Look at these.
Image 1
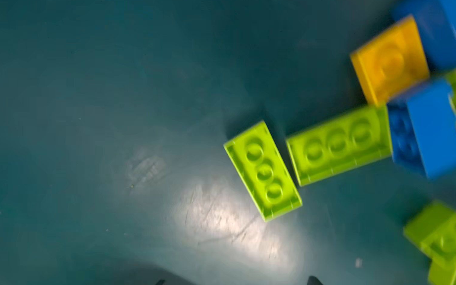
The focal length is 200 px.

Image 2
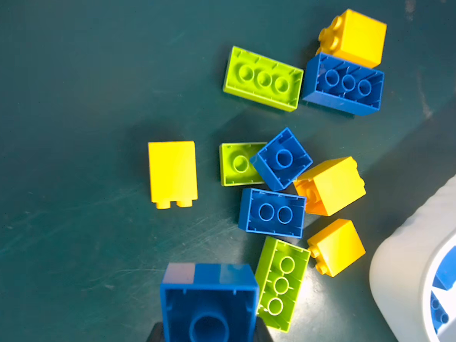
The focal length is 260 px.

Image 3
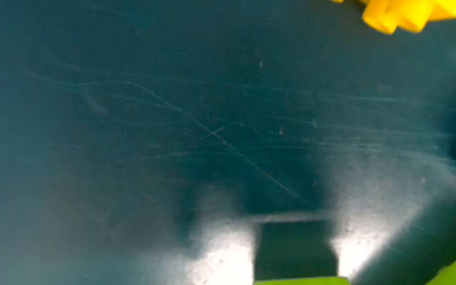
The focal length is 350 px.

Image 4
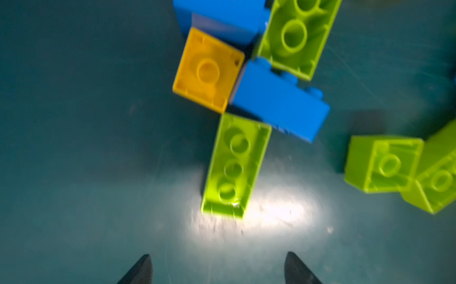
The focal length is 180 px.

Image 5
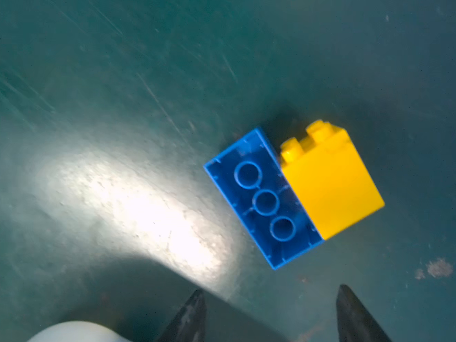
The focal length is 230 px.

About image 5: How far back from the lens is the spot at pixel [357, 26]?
4.2 inches.
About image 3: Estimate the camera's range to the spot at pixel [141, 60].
It's about 4.1 inches away.
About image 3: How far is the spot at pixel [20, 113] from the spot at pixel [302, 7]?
Somewhere around 3.3 inches.
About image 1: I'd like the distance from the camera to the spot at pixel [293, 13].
The depth is 5.2 inches.
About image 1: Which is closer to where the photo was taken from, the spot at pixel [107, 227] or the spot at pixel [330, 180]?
The spot at pixel [330, 180] is closer to the camera.
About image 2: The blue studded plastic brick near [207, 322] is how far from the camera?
It's about 3.3 inches away.
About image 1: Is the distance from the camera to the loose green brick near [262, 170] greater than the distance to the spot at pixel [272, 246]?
no
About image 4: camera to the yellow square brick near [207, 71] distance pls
Roughly 4.1 inches from the viewpoint.
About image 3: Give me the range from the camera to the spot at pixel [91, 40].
Looks like 4.1 inches.
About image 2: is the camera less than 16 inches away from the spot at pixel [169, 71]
yes
